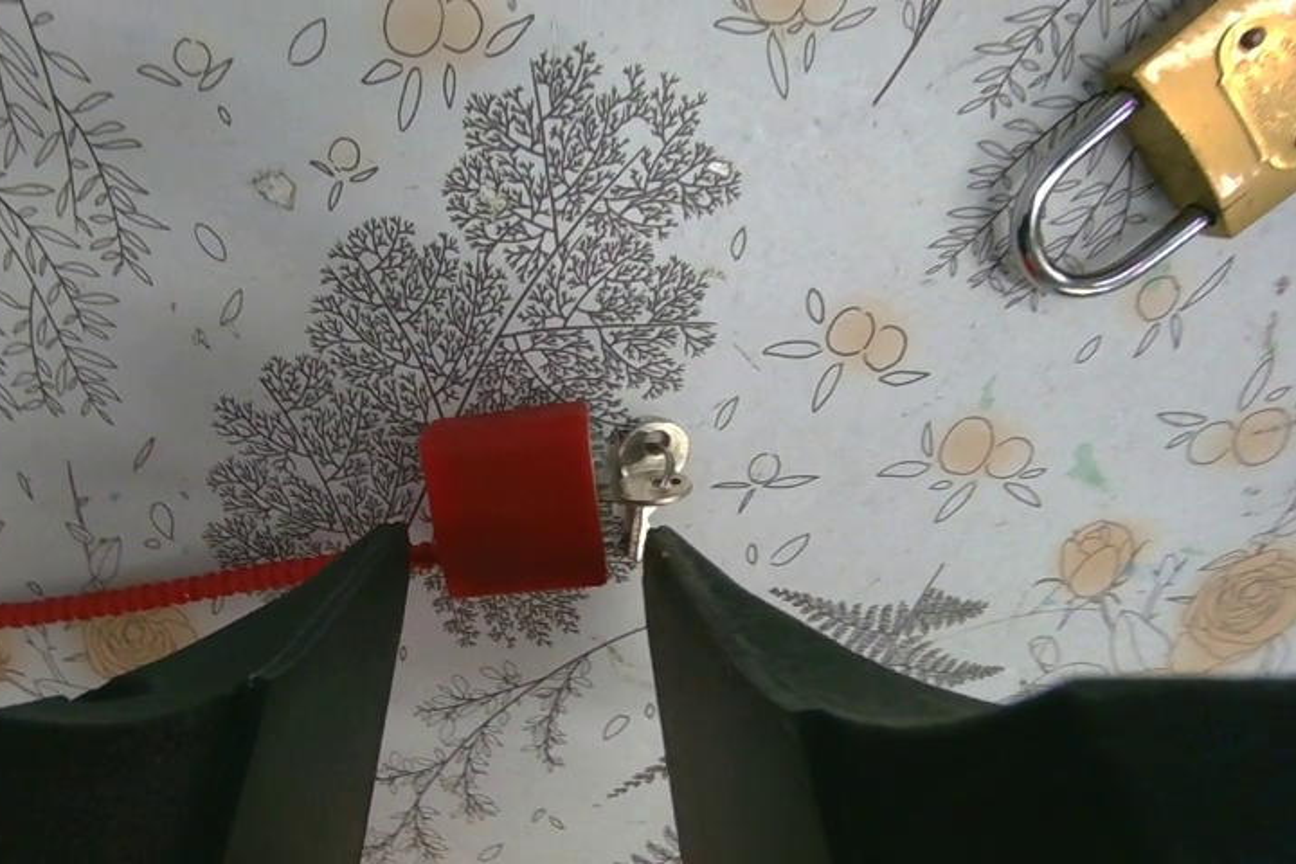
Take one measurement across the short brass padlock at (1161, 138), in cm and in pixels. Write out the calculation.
Physical span ≈ 3.6 cm
Opposite edges: (1109, 72), (1237, 233)
Apparent span = √((1237 - 1109)² + (233 - 72)²) = 206 px
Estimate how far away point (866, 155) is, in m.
0.136
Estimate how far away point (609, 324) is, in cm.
14.7
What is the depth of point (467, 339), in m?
0.147
